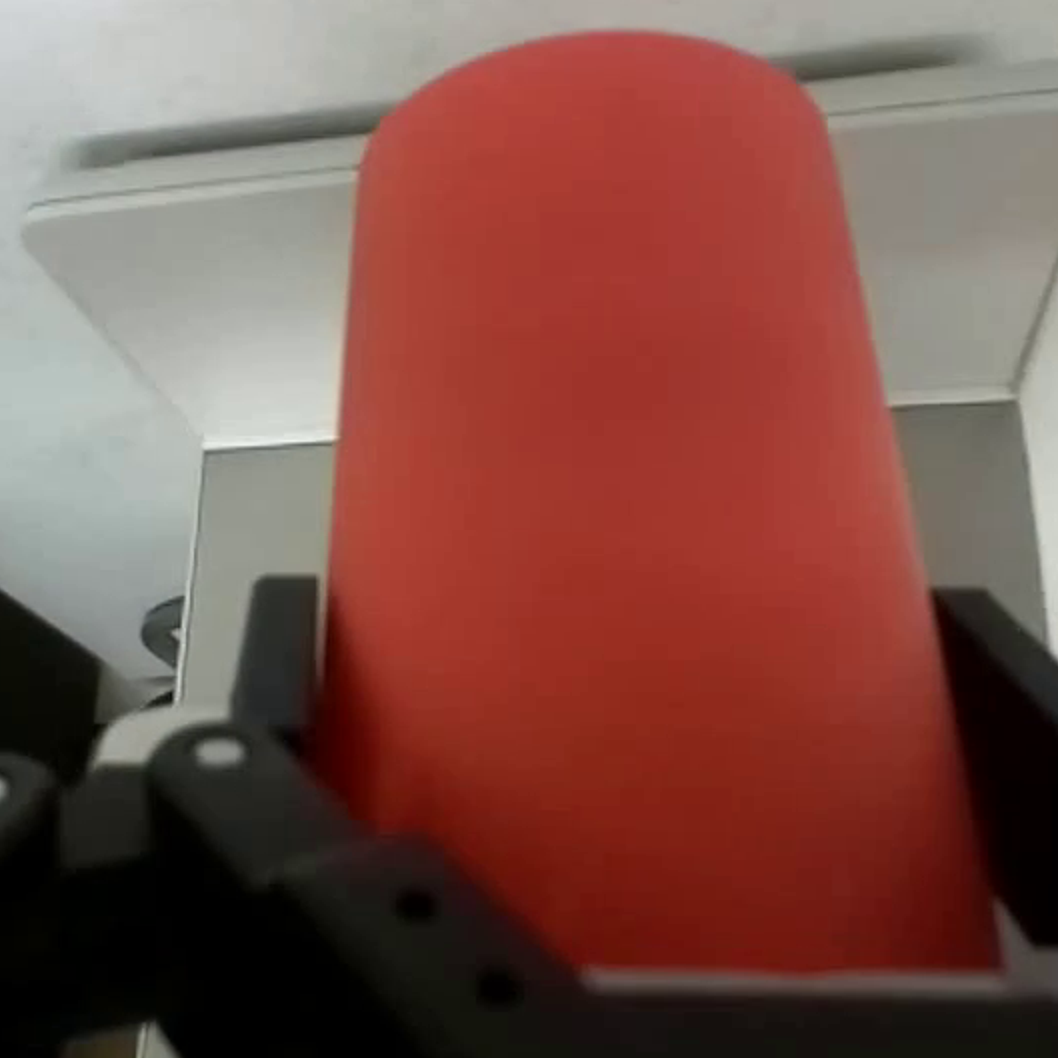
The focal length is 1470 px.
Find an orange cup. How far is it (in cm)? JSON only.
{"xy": [607, 425], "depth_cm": 15.1}
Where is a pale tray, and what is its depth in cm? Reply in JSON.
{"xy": [971, 243], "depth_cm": 25.3}
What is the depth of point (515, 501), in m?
0.149
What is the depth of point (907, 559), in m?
0.156
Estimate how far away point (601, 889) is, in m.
0.129
